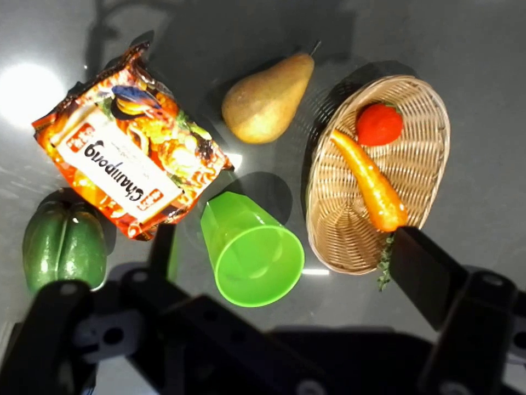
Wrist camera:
To blur out the carrot for privacy, which half of the image can stay sharp, left or right?
left
When the carrot is spotted after the lime-green cup during a straight side-to-side glance across the photo, toward which side, right or left, is the glance moving?
right
